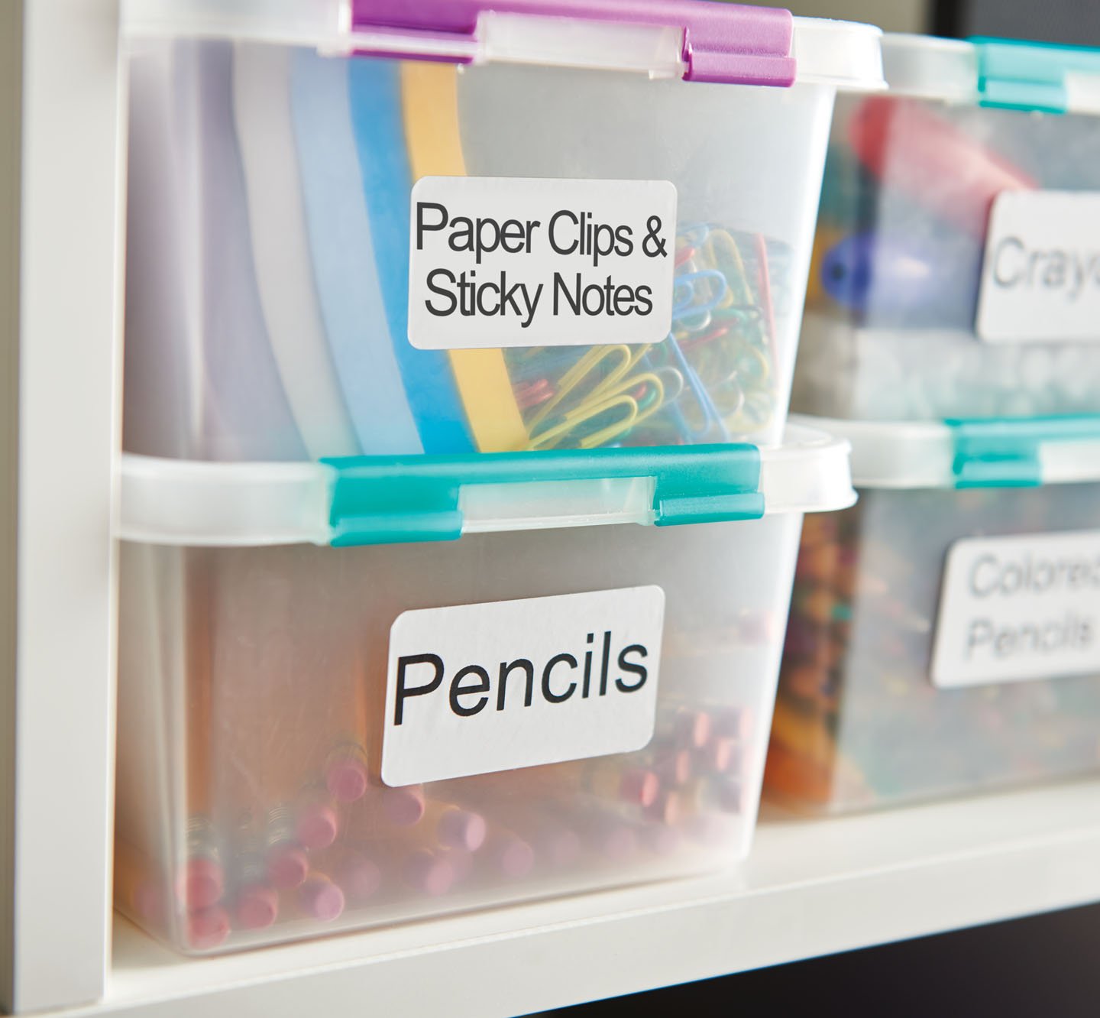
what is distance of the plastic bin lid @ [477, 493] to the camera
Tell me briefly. Relative to the camera, the plastic bin lid @ [477, 493] sits at a depth of 0.421 metres.
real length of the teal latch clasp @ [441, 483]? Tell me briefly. In real life, the teal latch clasp @ [441, 483] is about 0.081 metres long.
